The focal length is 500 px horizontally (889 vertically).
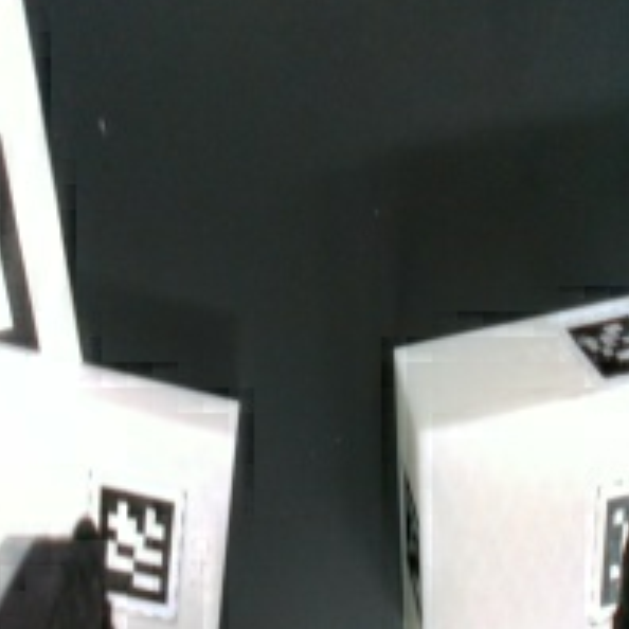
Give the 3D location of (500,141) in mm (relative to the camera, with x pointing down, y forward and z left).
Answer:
(-28, 142, -53)

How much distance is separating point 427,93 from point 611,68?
0.053 m

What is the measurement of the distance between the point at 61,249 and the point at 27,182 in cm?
1.3

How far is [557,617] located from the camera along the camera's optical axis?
0.139 metres

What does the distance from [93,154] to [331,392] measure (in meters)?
0.077

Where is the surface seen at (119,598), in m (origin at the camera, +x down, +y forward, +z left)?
(0.047, 0.151, 0.057)

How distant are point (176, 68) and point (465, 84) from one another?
0.258 ft

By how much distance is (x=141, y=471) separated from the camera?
0.469 ft

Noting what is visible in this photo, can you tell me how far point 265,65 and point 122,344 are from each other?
0.202ft

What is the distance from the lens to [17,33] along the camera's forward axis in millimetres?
130

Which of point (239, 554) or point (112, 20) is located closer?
point (112, 20)

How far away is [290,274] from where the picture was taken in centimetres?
14.7

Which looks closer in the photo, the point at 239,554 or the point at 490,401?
the point at 490,401

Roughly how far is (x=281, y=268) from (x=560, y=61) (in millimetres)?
85

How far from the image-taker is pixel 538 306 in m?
0.153

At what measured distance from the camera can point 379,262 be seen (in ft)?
0.484

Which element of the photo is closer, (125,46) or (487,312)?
(125,46)

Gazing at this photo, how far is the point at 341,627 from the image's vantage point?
0.173m

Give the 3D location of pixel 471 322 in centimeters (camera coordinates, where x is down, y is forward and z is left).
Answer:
(0.1, 15.3, -4.8)

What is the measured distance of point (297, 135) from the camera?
0.139 metres

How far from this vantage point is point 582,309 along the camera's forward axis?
0.153m
